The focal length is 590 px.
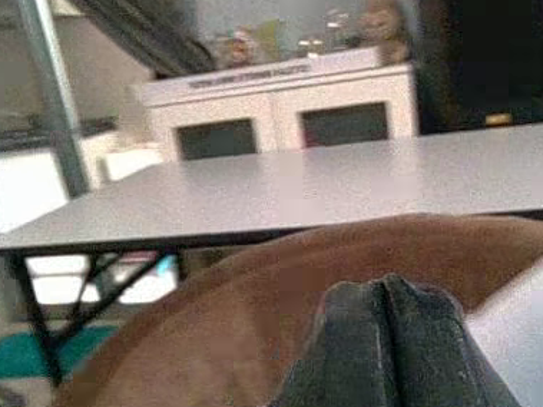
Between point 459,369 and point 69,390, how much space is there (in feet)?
2.100

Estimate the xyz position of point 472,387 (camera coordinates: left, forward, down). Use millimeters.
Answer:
(-23, 62, 21)

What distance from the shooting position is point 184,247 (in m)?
0.895

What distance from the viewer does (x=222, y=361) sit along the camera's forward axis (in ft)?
2.172

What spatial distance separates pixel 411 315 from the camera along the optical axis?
73 mm

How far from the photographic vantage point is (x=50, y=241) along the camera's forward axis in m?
0.978

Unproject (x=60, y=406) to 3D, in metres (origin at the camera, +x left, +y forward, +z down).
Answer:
(0.218, 0.616, 0.212)

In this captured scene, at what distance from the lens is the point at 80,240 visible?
3.145ft

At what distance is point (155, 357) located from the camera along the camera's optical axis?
64.3 centimetres

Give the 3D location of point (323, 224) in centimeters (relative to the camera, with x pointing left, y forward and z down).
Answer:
(-7.5, 82.5, 3.0)

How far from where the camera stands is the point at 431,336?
2.68 inches

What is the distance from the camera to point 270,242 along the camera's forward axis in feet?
2.540

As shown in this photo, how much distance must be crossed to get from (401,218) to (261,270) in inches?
7.74

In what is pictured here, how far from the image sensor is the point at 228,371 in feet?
2.163
